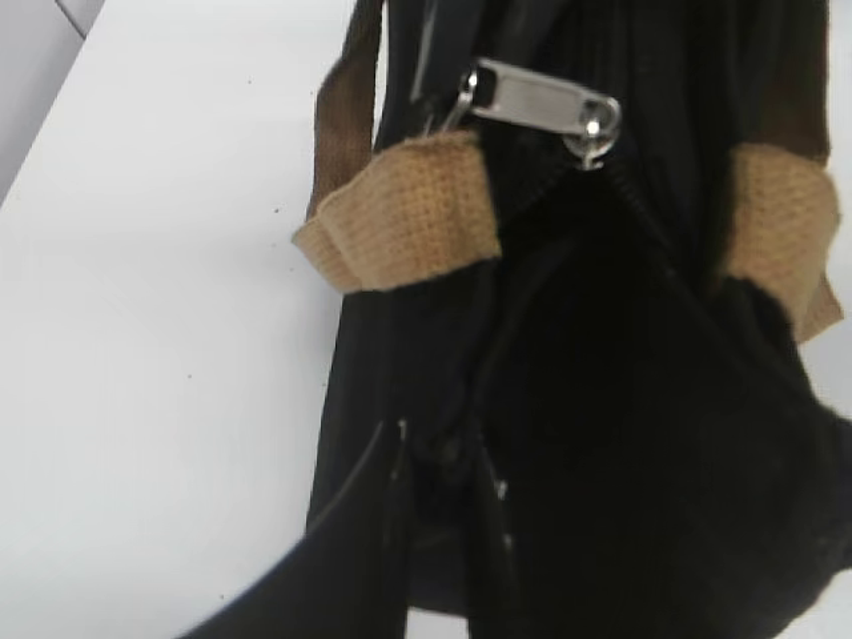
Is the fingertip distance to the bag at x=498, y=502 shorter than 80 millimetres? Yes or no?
Yes

